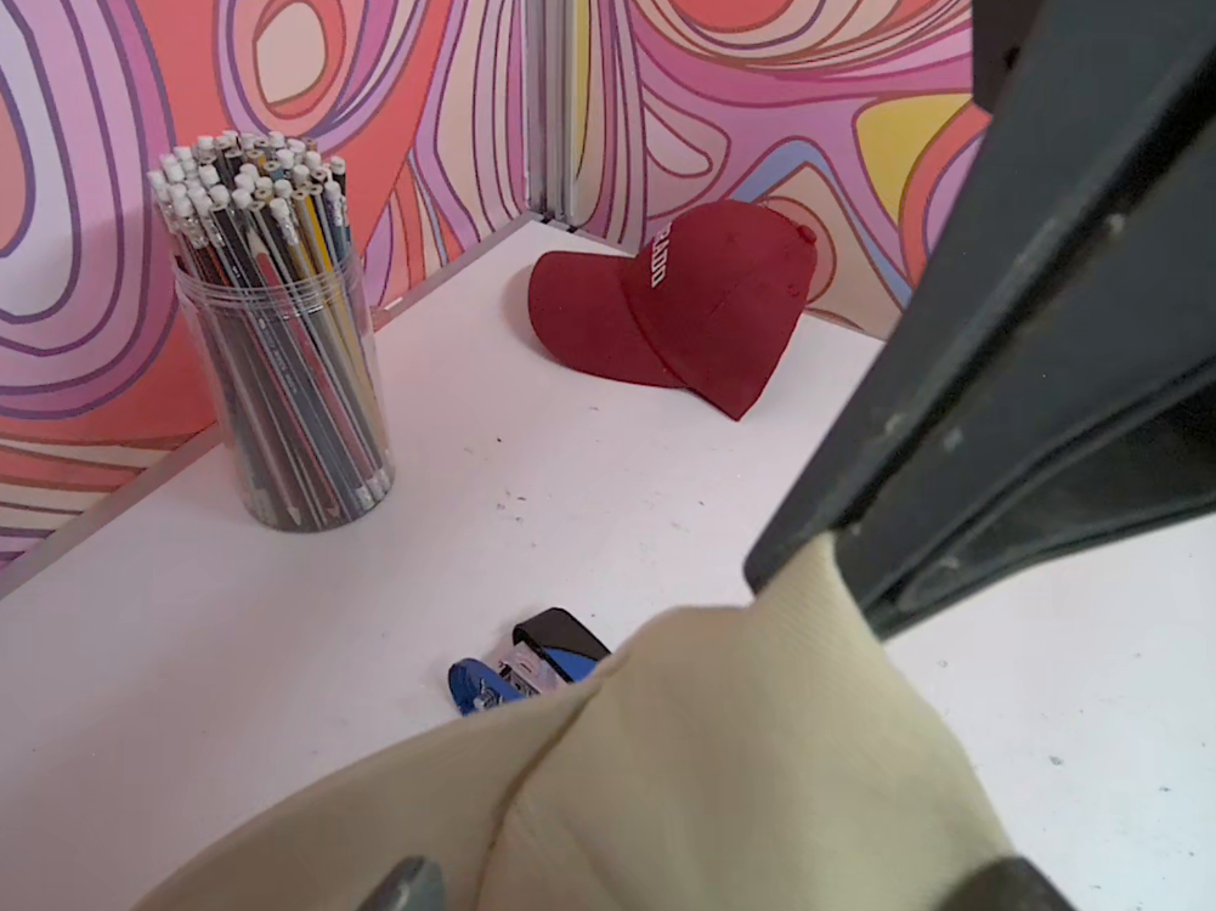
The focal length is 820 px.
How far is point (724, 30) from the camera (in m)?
0.684
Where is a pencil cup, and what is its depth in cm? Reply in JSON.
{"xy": [280, 357], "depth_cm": 40.4}
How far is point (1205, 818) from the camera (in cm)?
40.2
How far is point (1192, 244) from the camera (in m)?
0.083
